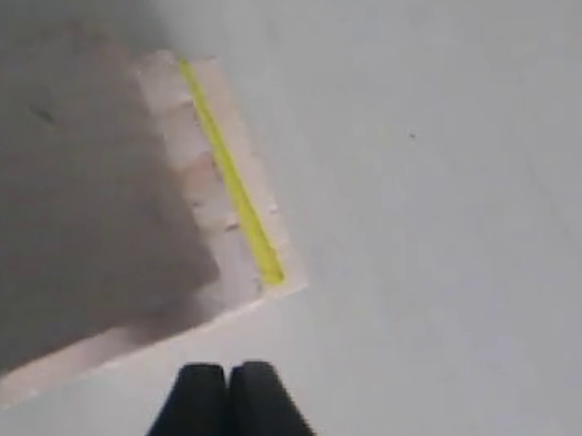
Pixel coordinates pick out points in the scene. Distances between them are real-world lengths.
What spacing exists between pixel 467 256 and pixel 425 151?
0.046 meters

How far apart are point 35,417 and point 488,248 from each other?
19.3cm

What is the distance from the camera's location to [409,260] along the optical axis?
337mm

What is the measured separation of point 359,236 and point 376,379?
2.24 inches

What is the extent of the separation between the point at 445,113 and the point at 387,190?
4.1 centimetres

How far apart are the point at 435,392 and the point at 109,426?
0.129 meters

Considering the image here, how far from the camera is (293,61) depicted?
0.340 metres

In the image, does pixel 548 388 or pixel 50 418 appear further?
pixel 548 388

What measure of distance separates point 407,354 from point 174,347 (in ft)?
0.305

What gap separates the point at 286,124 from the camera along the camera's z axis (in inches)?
13.29

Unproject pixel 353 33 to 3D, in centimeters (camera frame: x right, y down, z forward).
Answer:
(2.6, -7.8, 34.5)

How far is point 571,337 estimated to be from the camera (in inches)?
13.44

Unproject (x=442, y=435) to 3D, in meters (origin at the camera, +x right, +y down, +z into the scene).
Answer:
(0.059, 0.085, 0.331)

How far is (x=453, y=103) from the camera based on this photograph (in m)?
0.346

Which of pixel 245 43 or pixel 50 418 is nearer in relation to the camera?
pixel 50 418

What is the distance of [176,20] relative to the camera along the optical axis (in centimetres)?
33.7

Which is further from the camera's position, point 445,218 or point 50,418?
point 445,218

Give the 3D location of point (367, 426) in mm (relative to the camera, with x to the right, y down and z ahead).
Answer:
(30, 82, 328)

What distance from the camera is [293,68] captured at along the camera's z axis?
340mm

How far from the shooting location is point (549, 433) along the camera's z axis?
337 millimetres

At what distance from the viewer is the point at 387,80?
0.344 meters
